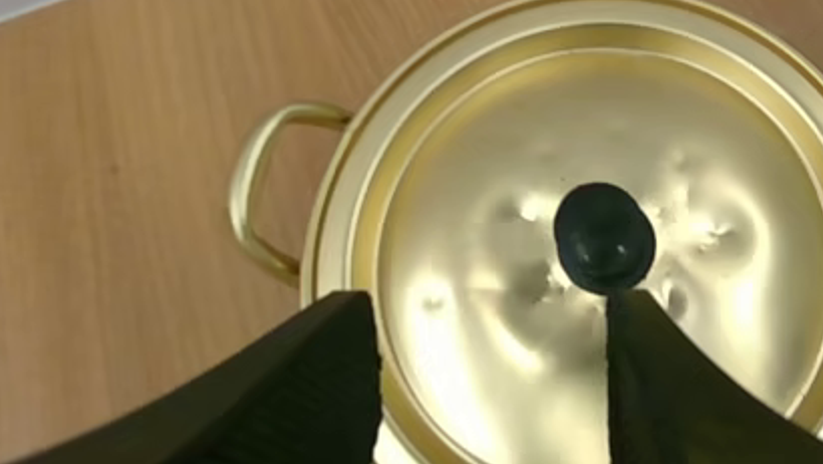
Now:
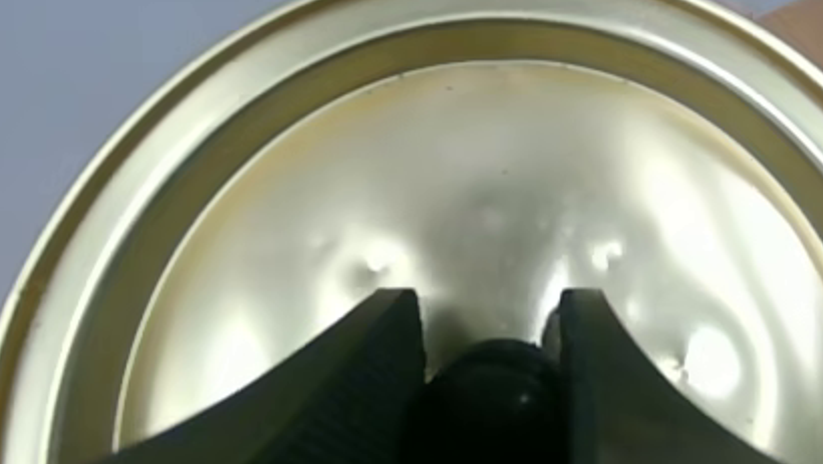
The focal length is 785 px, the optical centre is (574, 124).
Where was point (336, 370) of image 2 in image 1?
on the gripper
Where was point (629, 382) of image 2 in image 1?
on the gripper
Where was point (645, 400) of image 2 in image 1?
on the gripper
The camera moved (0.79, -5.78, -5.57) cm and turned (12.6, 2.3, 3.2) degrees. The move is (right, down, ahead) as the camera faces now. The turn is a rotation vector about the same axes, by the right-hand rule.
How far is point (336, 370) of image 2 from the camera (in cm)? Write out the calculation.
Match in image 1: it moves with the camera, so can't triangulate
Depth by eye: about 9.1 cm
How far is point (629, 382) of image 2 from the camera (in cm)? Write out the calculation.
Match in image 1: it moves with the camera, so can't triangulate
Depth by eye: about 8.7 cm
